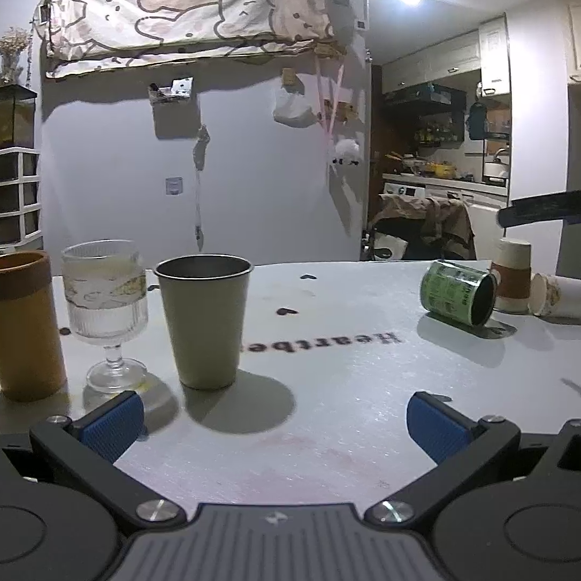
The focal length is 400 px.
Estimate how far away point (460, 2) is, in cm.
158.0
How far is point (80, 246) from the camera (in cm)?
32.1
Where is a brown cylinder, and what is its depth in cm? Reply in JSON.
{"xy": [13, 284], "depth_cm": 26.6}
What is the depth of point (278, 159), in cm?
127.7
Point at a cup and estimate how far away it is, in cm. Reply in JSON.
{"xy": [203, 289], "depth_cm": 30.0}
